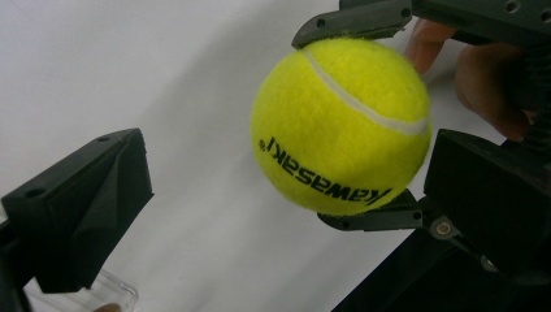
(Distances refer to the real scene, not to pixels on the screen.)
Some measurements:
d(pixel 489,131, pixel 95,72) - 28 cm
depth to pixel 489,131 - 22 cm
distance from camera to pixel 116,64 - 16 cm
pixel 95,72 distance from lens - 16 cm
